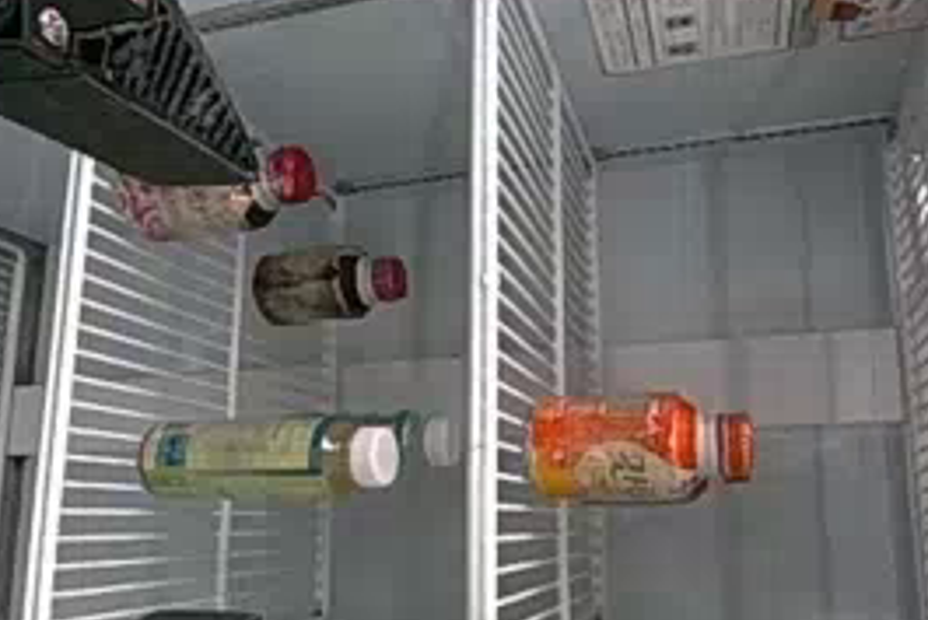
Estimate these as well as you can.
open gripper how much for the bottle located at (639, 450)? Give it in mm.
62 millimetres

Check the length of the bottle located at (639, 450). Give it in mm.
129 millimetres

the depth at the bottle located at (639, 450)? Give it in mm.
440 millimetres

